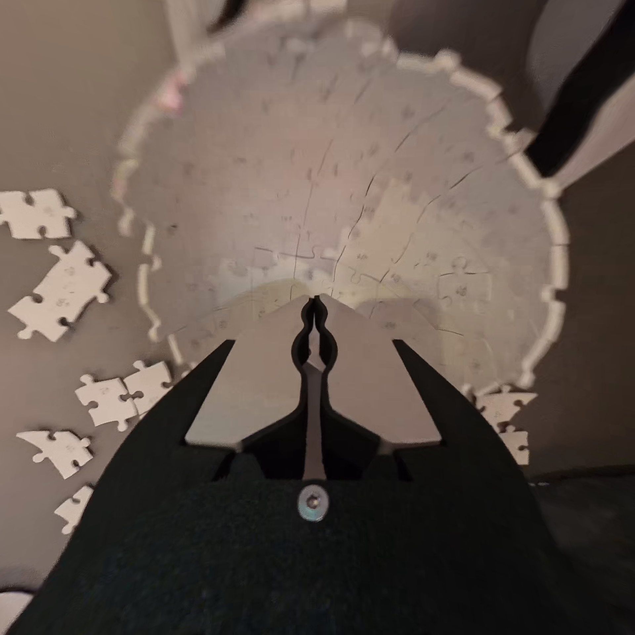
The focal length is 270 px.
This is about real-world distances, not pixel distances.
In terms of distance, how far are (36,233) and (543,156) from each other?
23.2 cm

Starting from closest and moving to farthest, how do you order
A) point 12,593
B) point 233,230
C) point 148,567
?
point 148,567
point 233,230
point 12,593

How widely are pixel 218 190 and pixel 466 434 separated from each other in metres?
0.106

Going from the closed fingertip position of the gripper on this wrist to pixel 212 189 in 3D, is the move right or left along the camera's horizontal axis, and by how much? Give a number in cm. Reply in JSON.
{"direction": "left", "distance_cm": 3.5}

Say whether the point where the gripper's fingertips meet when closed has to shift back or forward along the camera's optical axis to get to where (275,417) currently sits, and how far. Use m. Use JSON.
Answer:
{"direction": "back", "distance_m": 0.074}

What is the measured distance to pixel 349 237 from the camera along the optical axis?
0.459 feet

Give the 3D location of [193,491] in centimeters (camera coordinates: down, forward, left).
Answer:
(3.3, 5.1, 2.4)

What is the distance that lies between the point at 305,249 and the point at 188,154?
0.075m

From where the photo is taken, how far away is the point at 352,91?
73 millimetres

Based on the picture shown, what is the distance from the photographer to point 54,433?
0.171m

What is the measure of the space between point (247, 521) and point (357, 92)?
104 millimetres

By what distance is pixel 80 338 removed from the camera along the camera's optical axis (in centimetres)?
16.1

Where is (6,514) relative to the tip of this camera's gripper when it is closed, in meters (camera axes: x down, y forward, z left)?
(0.142, 0.036, 0.208)

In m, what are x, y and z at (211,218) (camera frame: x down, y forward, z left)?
(-0.037, 0.100, 0.040)

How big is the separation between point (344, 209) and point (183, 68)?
0.258 feet

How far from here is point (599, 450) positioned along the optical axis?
20.2 centimetres

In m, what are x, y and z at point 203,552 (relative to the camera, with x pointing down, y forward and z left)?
(0.038, 0.043, 0.018)

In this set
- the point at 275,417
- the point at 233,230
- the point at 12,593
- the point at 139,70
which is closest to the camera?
the point at 275,417

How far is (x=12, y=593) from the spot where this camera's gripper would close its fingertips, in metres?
0.298

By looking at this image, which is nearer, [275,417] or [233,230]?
[275,417]

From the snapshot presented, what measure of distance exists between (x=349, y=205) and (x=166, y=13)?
13.5cm

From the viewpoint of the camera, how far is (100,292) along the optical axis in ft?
0.505

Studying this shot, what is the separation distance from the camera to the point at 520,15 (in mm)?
143

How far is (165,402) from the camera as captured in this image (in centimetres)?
7.2

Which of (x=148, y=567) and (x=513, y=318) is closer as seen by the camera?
(x=148, y=567)

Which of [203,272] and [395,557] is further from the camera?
[203,272]

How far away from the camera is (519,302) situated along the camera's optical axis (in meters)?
0.083
